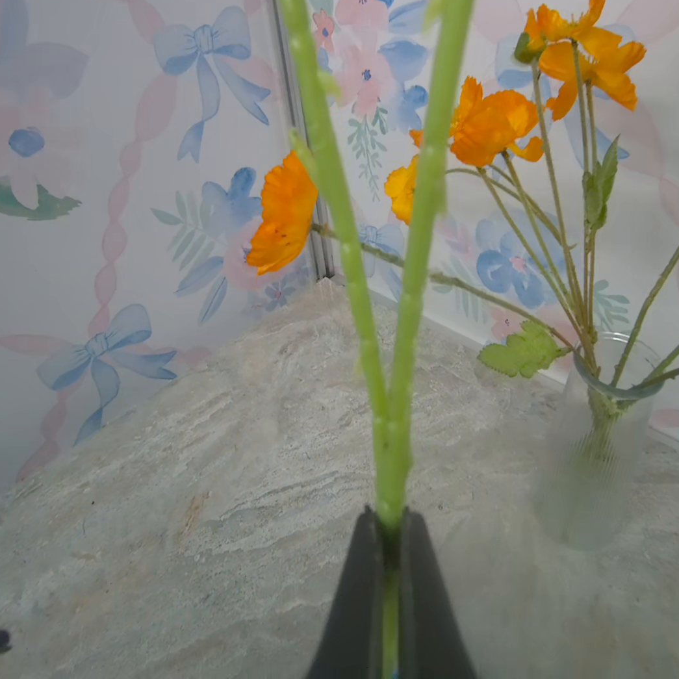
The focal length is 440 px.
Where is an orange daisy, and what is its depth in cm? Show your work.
Location: (291, 195)
Edges: (272, 271), (298, 159)
Size in pixels = √((298 - 272)² + (271 - 159)²) = 115 px
Real size ≈ 5.2 cm
Depth = focal length × real size / size in pixels = 440 × 5.2 / 115 = 19.9 cm
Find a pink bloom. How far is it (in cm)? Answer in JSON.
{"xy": [365, 73], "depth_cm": 61.5}
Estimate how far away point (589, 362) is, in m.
0.35
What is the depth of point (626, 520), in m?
0.45
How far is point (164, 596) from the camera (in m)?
0.42
